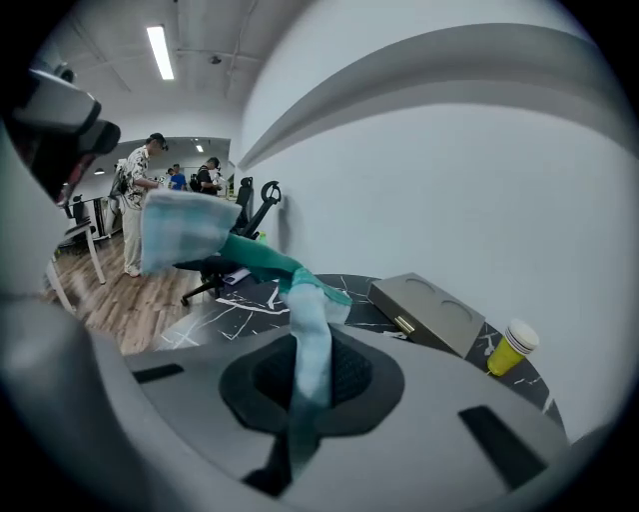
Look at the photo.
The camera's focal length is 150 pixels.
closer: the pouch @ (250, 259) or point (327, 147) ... The pouch @ (250, 259).
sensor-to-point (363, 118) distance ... 52.5 cm.
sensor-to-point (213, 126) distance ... 229.9 cm.
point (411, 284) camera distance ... 35.4 cm.
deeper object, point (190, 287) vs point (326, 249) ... Point (190, 287).
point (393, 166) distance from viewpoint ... 47.0 cm.
